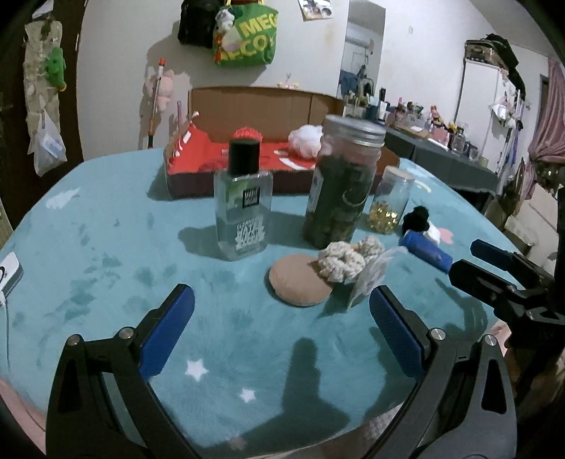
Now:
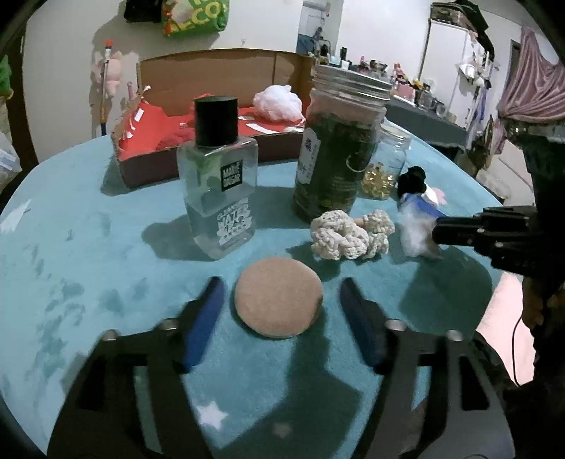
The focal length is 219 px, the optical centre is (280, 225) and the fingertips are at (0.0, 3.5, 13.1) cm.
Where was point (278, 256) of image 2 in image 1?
[284, 267]
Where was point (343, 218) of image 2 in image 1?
[344, 247]
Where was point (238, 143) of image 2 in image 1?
[259, 174]
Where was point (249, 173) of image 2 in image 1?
[265, 198]
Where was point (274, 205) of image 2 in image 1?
[288, 229]
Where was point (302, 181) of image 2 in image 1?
[310, 210]
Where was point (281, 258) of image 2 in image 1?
[286, 268]
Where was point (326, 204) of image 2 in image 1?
[327, 230]
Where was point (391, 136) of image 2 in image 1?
[397, 178]
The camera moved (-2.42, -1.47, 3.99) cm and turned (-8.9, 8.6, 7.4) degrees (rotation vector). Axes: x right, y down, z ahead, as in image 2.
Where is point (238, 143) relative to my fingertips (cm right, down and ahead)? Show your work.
Same point in image 1: (259, 174)
Lens distortion: small
With the camera's turn undone = (259, 174) rotated by (8.9, -8.6, -7.4) degrees = (214, 140)
Parallax in x = 214 - 238 = -24 px
Pixels from centre = 214 - 280 = -66 px
Depth = (focal length * move right - pixels from centre * move ahead) / parallax = (219 * (-2.42) - (-66) * 3.99) / (-24) = (-529.98 - (-263.34)) / (-24) = -266.64 / (-24) = 11.1 cm
Right of the camera: about -2.3 cm
Down from the camera: about -4.4 cm
From the fingertips = (right, down, depth) - fingertips = (-2.3, -4.4, 11.1) - (0.0, 3.5, 13.1) = (-2.3, -7.9, -2.0) cm
Would closing now pinch that exact spot? no
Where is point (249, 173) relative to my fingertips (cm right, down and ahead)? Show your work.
Same point in image 1: (265, 198)
Lens distortion: small
With the camera's turn undone = (265, 198) rotated by (8.9, -8.6, -7.4) degrees = (225, 166)
Parallax in x = 225 - 249 = -24 px
Pixels from centre = 225 - 280 = -55 px
Depth = (focal length * move right - pixels from centre * move ahead) / parallax = (219 * (-2.42) - (-55) * 3.99) / (-24) = (-529.98 - (-219.45)) / (-24) = -310.53 / (-24) = 12.9 cm
Right of the camera = (x - centre x) * depth / focal length = (249 - 280) * 12.9 / 219 = -1.8 cm
Down from the camera = (y - centre y) * depth / focal length = (173 - 225) * 12.9 / 219 = -3.1 cm
From the fingertips = (right, down, depth) - fingertips = (-1.8, -3.1, 12.9) - (0.0, 3.5, 13.1) = (-1.8, -6.6, -0.2) cm
Would closing now pinch that exact spot? no
